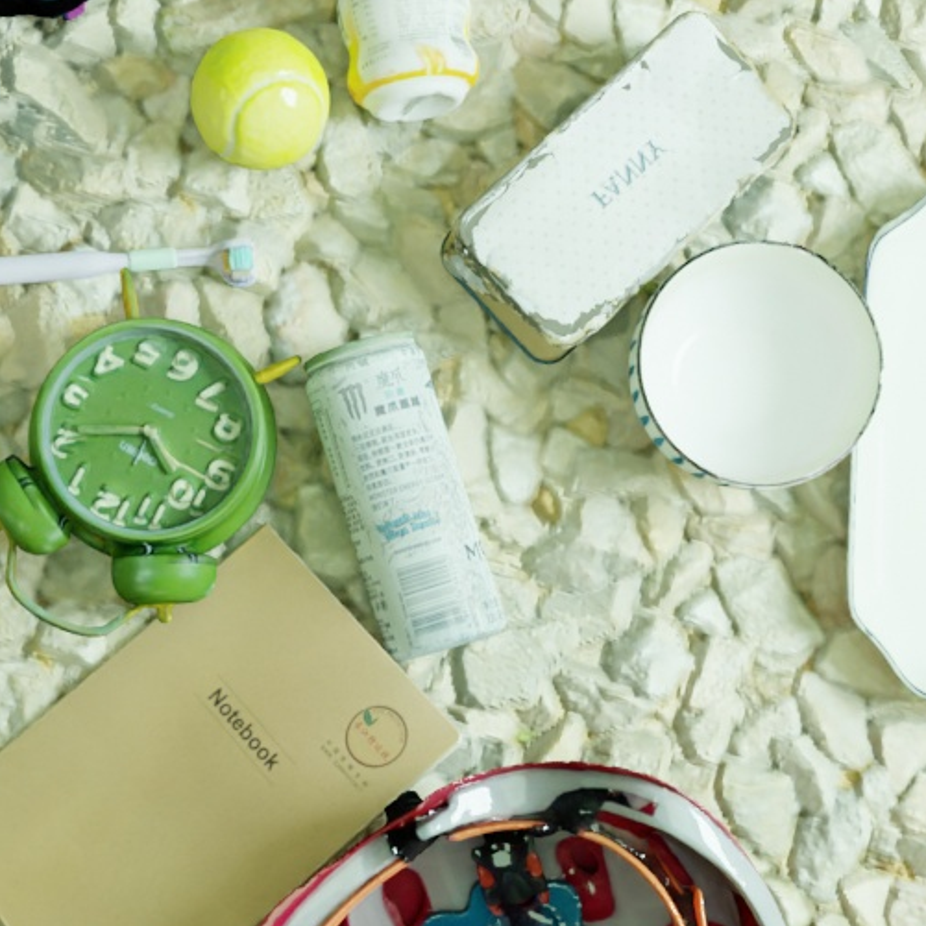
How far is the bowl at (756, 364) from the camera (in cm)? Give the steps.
Edges: (629, 364), (881, 364)
Real span ≈ 12.0 cm
Span in pixels = 881 − 629 = 252 px
Focal length ≈ 1700 px
Distance from the camera = focal length × real span / span in pixels = 1700 × 12.0 / 252 = 81.0 cm
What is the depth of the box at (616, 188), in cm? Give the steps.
Edges: (489, 315), (752, 68)
Real span ≈ 17.3 cm
Span in pixels = √((752 − 489)² + (315 − 68)²) = 361 px
Distance from the camera = focal length × real span / span in pixels = 1700 × 17.3 / 361 = 81.5 cm
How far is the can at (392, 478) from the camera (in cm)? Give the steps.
Edges: (353, 341), (448, 651)
Real span ≈ 15.1 cm
Span in pixels = √((448 − 353)² + (651 − 341)²) = 324 px
Distance from the camera = focal length × real span / span in pixels = 1700 × 15.1 / 324 = 79.2 cm
